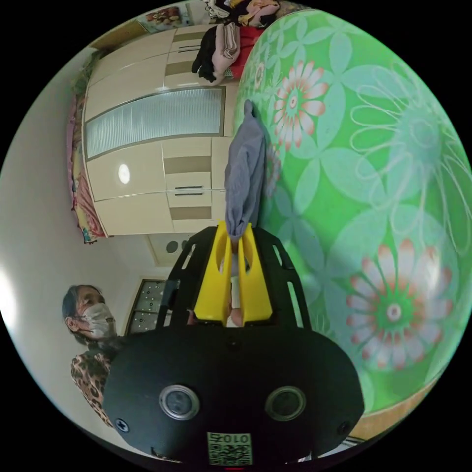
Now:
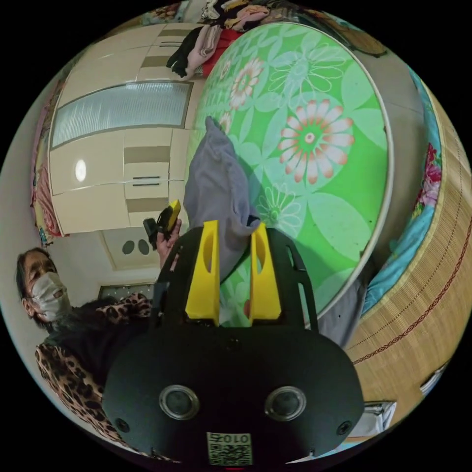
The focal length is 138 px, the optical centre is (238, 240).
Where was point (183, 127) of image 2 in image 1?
[222, 135]
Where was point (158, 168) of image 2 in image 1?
[200, 178]
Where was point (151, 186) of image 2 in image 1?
[194, 195]
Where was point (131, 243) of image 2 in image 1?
[175, 243]
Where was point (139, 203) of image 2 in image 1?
[183, 211]
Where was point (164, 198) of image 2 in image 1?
[208, 207]
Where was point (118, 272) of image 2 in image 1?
[161, 269]
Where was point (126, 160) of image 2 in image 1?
[166, 170]
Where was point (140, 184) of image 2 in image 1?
[183, 193]
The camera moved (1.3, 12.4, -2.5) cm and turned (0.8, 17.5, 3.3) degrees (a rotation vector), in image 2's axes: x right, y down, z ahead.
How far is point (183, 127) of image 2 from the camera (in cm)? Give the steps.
Same point in image 1: (222, 135)
Lens distortion: too large to triangulate
Depth ≈ 85.9 cm
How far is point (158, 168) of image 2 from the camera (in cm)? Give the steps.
Same point in image 1: (200, 178)
Lens distortion: too large to triangulate
Depth ≈ 97.9 cm
